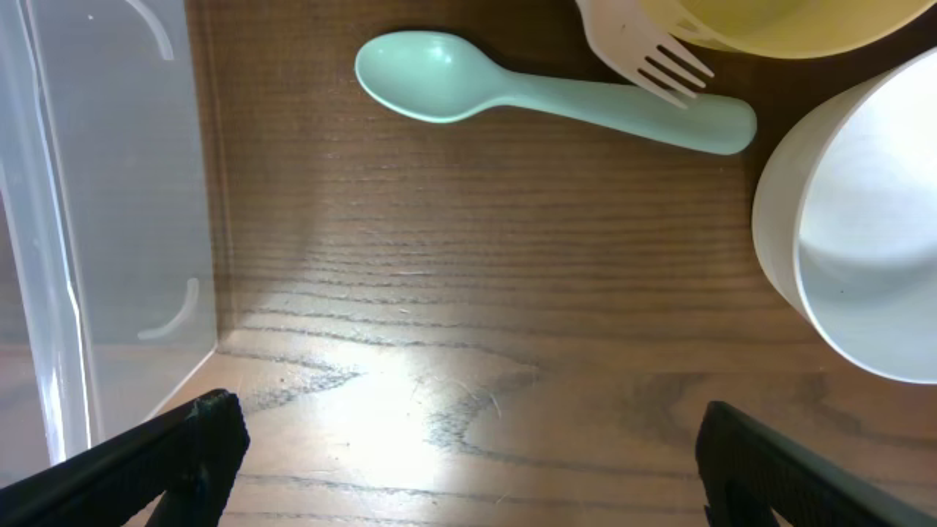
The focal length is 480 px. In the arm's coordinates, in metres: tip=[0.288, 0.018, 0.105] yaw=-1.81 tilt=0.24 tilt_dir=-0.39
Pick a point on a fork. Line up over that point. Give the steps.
Fork: pixel (630, 43)
Going straight down, the gripper lands at: (456, 288)
Gap right in the picture ≈ 0.067 m
Gap up in the picture ≈ 0.101 m
Picture right, in the arm's axes = (cos(yaw), sin(yaw)) = (cos(-1.81), sin(-1.81)) = (-0.237, -0.972)
Picture up, in the arm's axes = (-sin(yaw), cos(yaw)) = (0.972, -0.237)
Move = gap right × picture right + gap up × picture up = 0.067 × (-0.237, -0.972) + 0.101 × (0.972, -0.237) = (0.082, -0.089) m
Target = tip + move = (0.288, 0.018) + (0.082, -0.089) = (0.370, -0.071) m
Length of the move = √(0.082² + (-0.089)²) = 0.121 m
Lined up to begin with (within 0.02 m)? 0.121 ≥ 0.02, so no
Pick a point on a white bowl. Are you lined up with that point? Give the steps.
White bowl: pixel (844, 214)
Going straight down, the gripper lands at: (456, 288)
Gap right in the picture ≈ 0.167 m
Gap up in the picture ≈ 0.033 m
Picture right, in the arm's axes = (cos(yaw), sin(yaw)) = (cos(-1.81), sin(-1.81)) = (-0.237, -0.972)
Picture up, in the arm's axes = (-sin(yaw), cos(yaw)) = (0.972, -0.237)
Move = gap right × picture right + gap up × picture up = 0.167 × (-0.237, -0.972) + 0.033 × (0.972, -0.237) = (-0.008, -0.170) m
Target = tip + move = (0.288, 0.018) + (-0.008, -0.170) = (0.280, -0.152) m
Length of the move = √((-0.008)² + (-0.170)²) = 0.170 m
Lined up (within 0.02 m)? 0.170 ≥ 0.02, so no
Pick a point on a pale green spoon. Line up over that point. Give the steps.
Pale green spoon: pixel (428, 73)
Going straight down, the gripper lands at: (456, 288)
Gap right in the picture ≈ -0.011 m
Gap up in the picture ≈ 0.088 m
Picture right, in the arm's axes = (cos(yaw), sin(yaw)) = (cos(-1.81), sin(-1.81)) = (-0.237, -0.972)
Picture up, in the arm's axes = (-sin(yaw), cos(yaw)) = (0.972, -0.237)
Move = gap right × picture right + gap up × picture up = -0.011 × (-0.237, -0.972) + 0.088 × (0.972, -0.237) = (0.088, -0.010) m
Target = tip + move = (0.288, 0.018) + (0.088, -0.010) = (0.376, 0.008) m
Length of the move = √(0.088² + (-0.010)²) = 0.089 m
Lined up to begin with (within 0.02 m)? 0.089 ≥ 0.02, so no
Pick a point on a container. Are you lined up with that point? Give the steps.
Container: pixel (109, 327)
Going straight down, the gripper lands at: (456, 288)
Gap right in the picture ≈ -0.157 m
Gap up in the picture ≈ -0.019 m
Picture right, in the arm's axes = (cos(yaw), sin(yaw)) = (cos(-1.81), sin(-1.81)) = (-0.237, -0.972)
Picture up, in the arm's axes = (-sin(yaw), cos(yaw)) = (0.972, -0.237)
Move = gap right × picture right + gap up × picture up = -0.157 × (-0.237, -0.972) + (-0.019) × (0.972, -0.237) = (0.019, 0.157) m
Target = tip + move = (0.288, 0.018) + (0.019, 0.157) = (0.307, 0.175) m
Length of the move = √(0.019² + 0.157²) = 0.158 m
Lined up (within 0.02 m)? 0.158 ≥ 0.02, so no
